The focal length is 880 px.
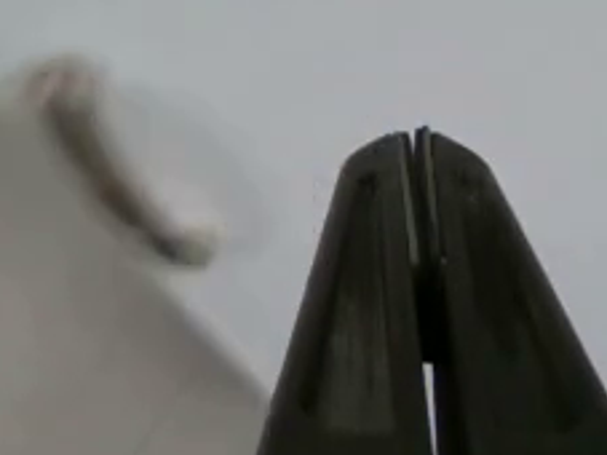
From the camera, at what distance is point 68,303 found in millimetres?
1075

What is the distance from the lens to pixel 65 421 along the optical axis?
1020mm

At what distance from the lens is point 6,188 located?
115.2 cm

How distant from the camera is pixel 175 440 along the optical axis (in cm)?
98.9

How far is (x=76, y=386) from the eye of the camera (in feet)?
3.39
